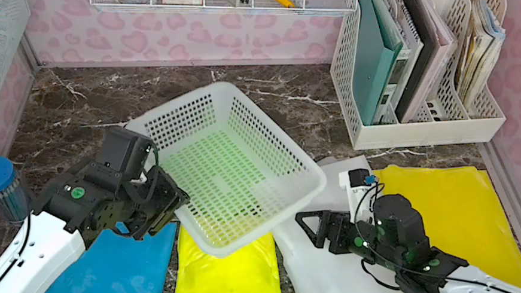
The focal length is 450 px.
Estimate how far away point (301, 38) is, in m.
1.209
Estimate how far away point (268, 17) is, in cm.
116.6
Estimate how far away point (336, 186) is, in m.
0.800
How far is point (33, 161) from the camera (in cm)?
104.5
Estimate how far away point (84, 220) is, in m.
0.504
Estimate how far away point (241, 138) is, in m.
0.984
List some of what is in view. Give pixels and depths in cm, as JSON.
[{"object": "teal folder", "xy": [377, 49], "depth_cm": 83.4}]
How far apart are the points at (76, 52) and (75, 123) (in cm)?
24.1
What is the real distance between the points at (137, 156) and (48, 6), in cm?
69.6
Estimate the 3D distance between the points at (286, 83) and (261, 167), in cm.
32.6
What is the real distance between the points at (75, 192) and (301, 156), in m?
0.453
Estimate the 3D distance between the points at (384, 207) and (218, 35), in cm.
67.5
